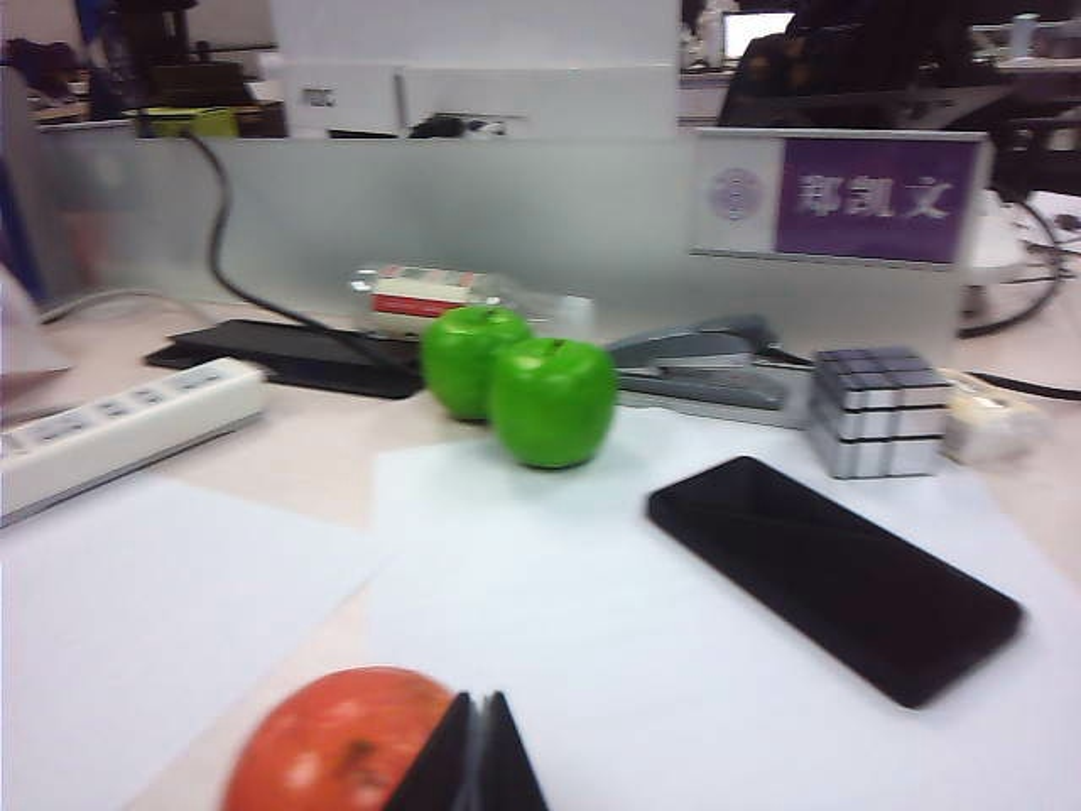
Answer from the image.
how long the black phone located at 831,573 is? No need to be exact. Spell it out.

One hundred sixty-seven millimetres

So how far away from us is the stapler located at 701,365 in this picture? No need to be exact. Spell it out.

Five hundred thirty-four millimetres

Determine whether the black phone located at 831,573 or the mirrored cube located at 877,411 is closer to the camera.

The black phone

